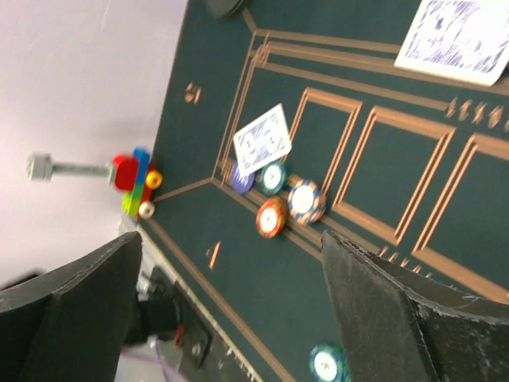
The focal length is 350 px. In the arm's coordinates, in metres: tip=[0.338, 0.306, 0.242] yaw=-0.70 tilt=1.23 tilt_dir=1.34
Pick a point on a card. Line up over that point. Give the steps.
Card: pixel (465, 33)
Going straight down, the gripper lands at: (438, 258)
Offset right in the image ≈ 0.044 m
Offset up in the image ≈ 0.176 m
Image right, in the arm's axes = (cos(yaw), sin(yaw)) = (cos(-0.70), sin(-0.70)) = (0.765, -0.644)
Image up, in the arm's axes = (-sin(yaw), cos(yaw)) = (0.644, 0.765)
Move = offset right * image right + offset up * image up = 0.044 * (0.765, -0.644) + 0.176 * (0.644, 0.765) = (0.147, 0.106) m
New position = tip + move = (0.338, 0.306) + (0.147, 0.106) = (0.485, 0.412) m
Distance to move = sqrt(0.147^2 + 0.106^2) = 0.181 m
Lined up already (within 0.02 m)? 0.181 >= 0.02, so no
